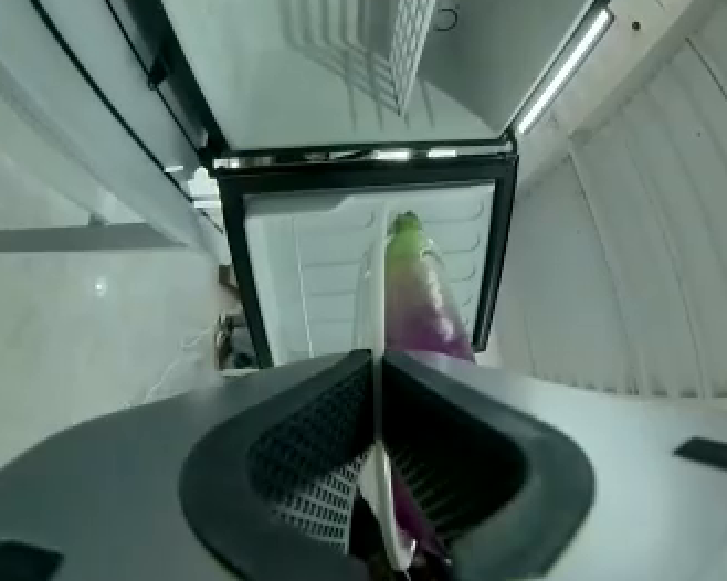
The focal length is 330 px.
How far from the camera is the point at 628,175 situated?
5.843 ft

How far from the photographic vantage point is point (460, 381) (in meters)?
0.094

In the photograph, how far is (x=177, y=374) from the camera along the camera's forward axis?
181.8cm

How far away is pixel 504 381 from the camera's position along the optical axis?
89 mm

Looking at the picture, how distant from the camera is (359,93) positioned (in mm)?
448

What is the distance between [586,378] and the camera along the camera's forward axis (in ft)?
8.509

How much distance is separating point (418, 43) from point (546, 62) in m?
0.160

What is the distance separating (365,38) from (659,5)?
6.962 feet

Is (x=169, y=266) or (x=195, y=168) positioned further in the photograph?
(x=169, y=266)

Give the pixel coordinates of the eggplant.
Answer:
(420, 292)

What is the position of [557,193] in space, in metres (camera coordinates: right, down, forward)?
(1.706, -0.766, 2.577)

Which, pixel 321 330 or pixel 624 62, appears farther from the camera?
pixel 624 62

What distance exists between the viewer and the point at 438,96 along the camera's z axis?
455mm

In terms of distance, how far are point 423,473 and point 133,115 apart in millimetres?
363

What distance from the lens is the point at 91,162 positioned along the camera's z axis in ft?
0.752

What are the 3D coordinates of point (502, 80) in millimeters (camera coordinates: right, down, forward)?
(204, -289, 388)

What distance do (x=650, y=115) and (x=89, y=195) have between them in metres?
2.580

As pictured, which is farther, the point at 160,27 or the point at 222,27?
the point at 222,27
